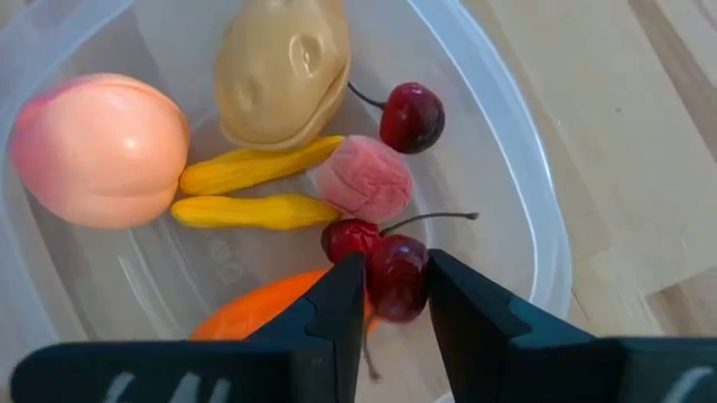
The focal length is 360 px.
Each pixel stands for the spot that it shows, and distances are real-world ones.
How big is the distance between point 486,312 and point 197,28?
0.490 feet

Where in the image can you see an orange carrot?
(269, 308)

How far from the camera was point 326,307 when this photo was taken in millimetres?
69

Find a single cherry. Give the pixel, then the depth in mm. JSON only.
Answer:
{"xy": [413, 118], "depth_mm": 117}

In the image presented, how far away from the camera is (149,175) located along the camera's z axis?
4.67 inches

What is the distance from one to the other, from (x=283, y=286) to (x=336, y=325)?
62 millimetres

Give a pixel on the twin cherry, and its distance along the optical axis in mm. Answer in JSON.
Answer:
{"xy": [350, 237], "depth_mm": 123}

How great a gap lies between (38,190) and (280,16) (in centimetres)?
9.3

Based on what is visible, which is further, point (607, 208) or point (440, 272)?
point (607, 208)

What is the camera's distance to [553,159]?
0.13m

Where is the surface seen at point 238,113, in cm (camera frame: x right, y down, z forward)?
(-3.9, -2.8, 11.2)

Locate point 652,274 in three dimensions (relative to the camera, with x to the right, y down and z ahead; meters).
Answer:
(0.101, 0.024, 0.125)

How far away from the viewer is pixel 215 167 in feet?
0.43

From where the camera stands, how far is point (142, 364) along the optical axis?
0.115ft

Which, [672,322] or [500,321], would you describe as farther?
[672,322]

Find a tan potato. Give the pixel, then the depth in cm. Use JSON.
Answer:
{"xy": [280, 67], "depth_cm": 10.8}

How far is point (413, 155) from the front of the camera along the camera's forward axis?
0.13 meters

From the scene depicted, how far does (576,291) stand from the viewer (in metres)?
0.13

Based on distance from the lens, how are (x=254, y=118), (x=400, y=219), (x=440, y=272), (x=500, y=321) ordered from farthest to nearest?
(x=400, y=219) → (x=254, y=118) → (x=440, y=272) → (x=500, y=321)

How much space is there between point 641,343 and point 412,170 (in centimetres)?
10.0

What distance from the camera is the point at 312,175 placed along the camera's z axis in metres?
0.13
